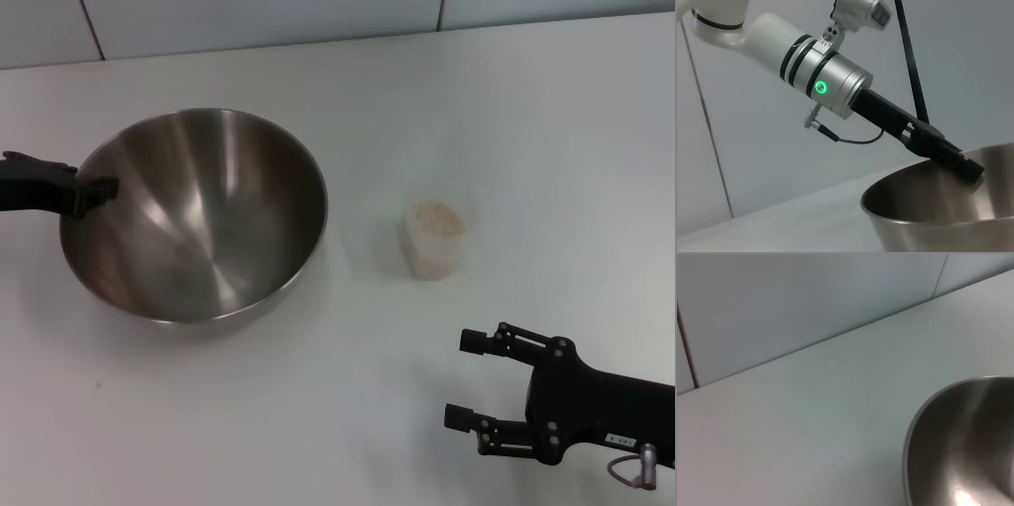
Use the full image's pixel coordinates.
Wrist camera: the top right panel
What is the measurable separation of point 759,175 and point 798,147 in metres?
0.09

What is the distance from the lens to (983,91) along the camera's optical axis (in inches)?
33.42

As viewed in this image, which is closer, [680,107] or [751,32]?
[751,32]

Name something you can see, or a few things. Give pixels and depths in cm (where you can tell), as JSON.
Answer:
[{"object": "bowl", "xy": [996, 229], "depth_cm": 32.8}, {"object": "green indicator light", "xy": [822, 86]}]

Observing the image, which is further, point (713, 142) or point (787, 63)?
point (713, 142)

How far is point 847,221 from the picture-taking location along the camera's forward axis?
709mm

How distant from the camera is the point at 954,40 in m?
0.88

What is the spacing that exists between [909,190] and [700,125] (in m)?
0.47

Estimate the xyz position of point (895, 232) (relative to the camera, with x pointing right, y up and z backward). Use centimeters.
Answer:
(3.7, -7.9, -37.3)

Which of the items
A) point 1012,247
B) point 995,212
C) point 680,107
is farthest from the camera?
point 680,107

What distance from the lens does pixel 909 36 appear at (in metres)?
0.99

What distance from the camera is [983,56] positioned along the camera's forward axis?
82.5 cm

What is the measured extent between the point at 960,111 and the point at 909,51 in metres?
0.17

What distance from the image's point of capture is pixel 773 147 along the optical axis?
35.60 inches

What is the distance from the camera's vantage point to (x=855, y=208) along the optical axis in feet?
2.53

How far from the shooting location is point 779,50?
0.53 meters

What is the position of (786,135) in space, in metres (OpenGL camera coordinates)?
(-0.107, -0.016, -0.913)

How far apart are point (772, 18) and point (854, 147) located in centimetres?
46.6
